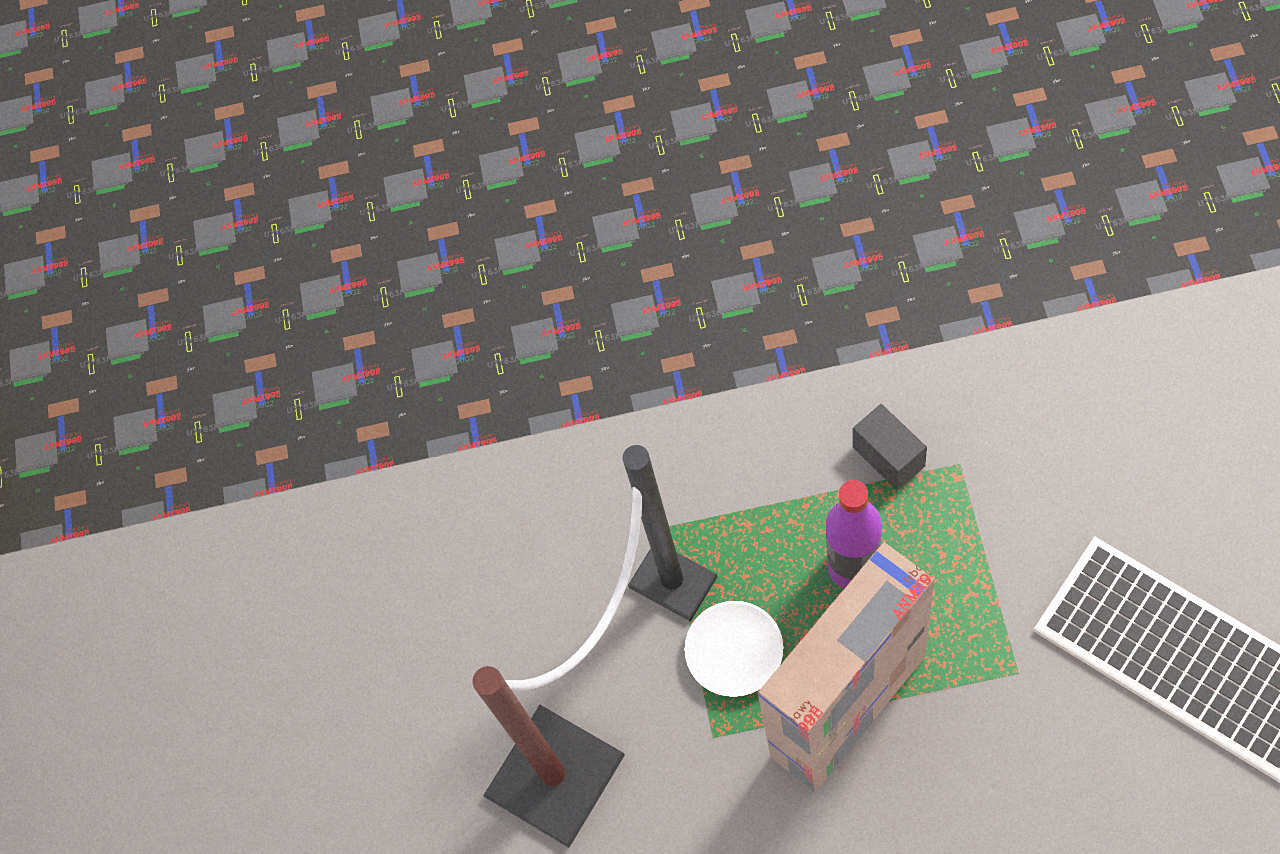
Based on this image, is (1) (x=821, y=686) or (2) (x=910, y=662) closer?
(1) (x=821, y=686)

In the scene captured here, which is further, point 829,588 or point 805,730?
point 829,588

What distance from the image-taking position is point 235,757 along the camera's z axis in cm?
208.8

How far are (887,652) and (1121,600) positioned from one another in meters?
0.351

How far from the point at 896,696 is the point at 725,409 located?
1.314 feet

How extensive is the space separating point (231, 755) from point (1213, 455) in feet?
3.851

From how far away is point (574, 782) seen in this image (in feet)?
6.619

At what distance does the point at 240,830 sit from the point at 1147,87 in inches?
81.81

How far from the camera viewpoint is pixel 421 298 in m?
3.233

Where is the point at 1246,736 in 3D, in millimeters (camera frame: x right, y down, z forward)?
(647, 330, 1956)

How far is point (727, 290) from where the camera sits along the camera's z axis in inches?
124.92

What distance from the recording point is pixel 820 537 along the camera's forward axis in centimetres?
211.3

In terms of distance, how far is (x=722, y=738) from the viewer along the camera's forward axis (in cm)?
203.5

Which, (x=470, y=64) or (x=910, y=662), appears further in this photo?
(x=470, y=64)

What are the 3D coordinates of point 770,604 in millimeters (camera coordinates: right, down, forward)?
(149, 202, 2088)

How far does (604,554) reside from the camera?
213.4 centimetres

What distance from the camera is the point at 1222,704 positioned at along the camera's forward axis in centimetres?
197.2
